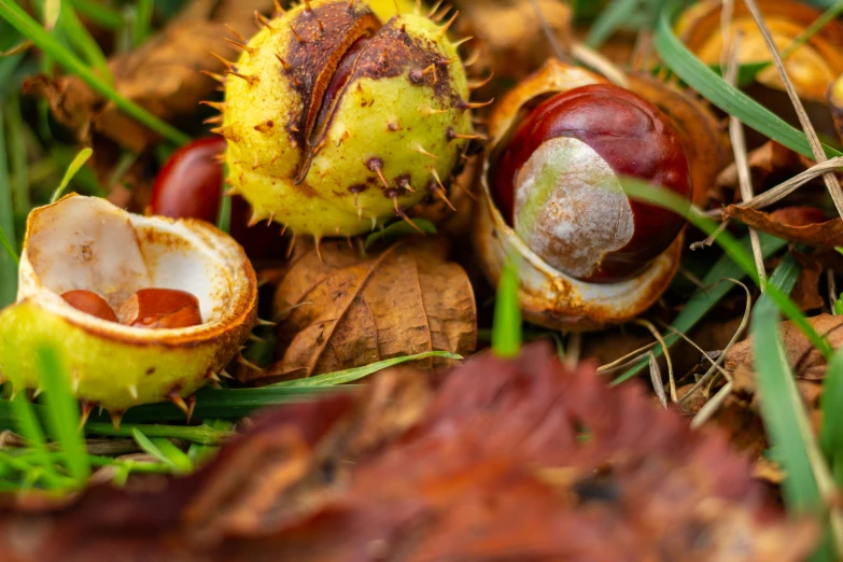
### Estimate the camera's range to the dry leaf at pixel 369,309. I need it in centimetres. Use a full sentence.
The camera sees the dry leaf at pixel 369,309 at a depth of 20.6 cm.

### How far from the small brown nut at pixel 160,309 is the split open husk at pixel 533,271? I need it in centimetres. Use a full sentence.
The distance from the split open husk at pixel 533,271 to the small brown nut at pixel 160,309 is 6.7 cm.

### what's the gap in depth from the point at 447,435 to the point at 458,310
I need it in centimetres. Use a full sentence.
Relative to the point at 447,435, the point at 458,310 is further back by 6.4 cm.

### Let me check the distance from the dry leaf at pixel 369,309 to the brown chestnut seed at pixel 586,181. I need it in centimetres. Use a full sentence.
The Euclidean distance from the dry leaf at pixel 369,309 to the brown chestnut seed at pixel 586,181 measures 4.5 cm.

